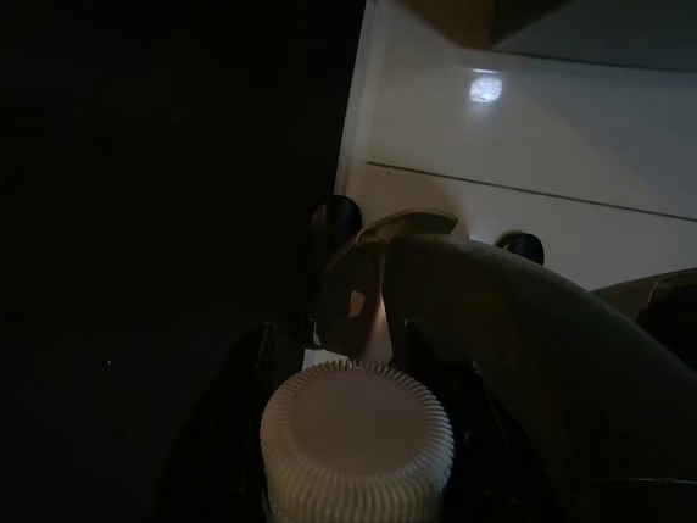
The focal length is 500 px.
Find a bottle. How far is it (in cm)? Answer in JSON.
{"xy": [357, 469], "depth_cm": 6.6}
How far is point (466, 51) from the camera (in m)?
0.573
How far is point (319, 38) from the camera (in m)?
0.552
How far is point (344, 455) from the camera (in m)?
0.068
